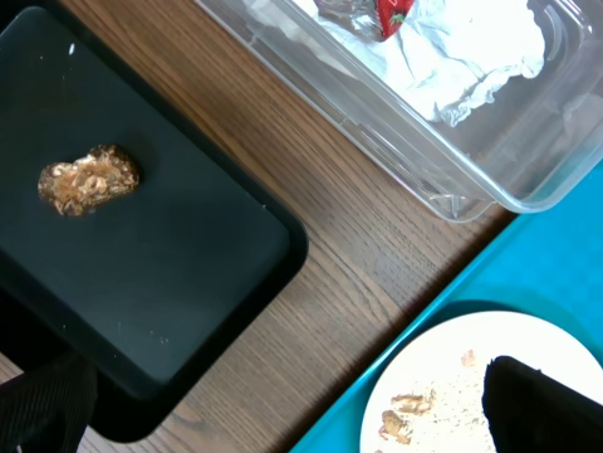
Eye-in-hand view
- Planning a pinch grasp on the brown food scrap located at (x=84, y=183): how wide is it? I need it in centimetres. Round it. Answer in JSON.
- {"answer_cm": 3}
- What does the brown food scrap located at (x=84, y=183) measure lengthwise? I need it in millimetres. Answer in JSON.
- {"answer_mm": 65}
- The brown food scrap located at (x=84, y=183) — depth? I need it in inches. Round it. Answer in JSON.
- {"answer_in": 11}
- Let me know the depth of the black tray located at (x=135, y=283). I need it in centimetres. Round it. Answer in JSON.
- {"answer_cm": 30}
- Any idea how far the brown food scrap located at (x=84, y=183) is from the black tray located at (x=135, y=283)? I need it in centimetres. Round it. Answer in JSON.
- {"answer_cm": 8}
